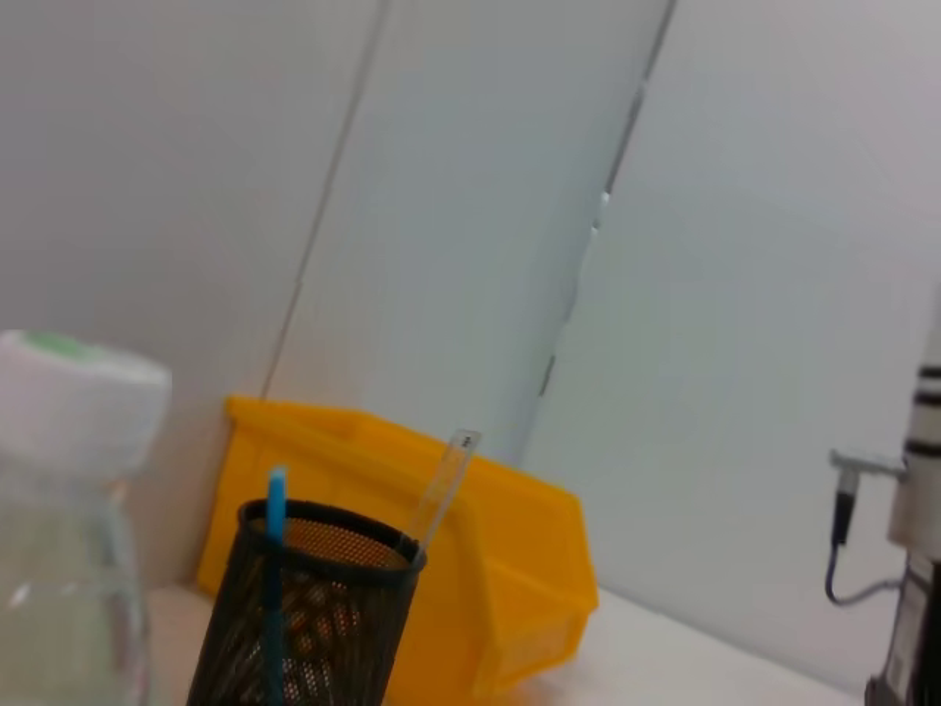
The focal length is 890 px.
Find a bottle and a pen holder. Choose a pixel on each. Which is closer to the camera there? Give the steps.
Bottle: at (83, 408), depth ≈ 15.0 cm
Pen holder: at (347, 569), depth ≈ 33.7 cm
Compare the depths: 15.0 < 33.7
Closer: bottle
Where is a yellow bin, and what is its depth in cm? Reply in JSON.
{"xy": [507, 639], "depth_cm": 45.1}
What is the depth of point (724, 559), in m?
0.821
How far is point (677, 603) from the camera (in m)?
0.837
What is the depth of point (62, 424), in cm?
14.9
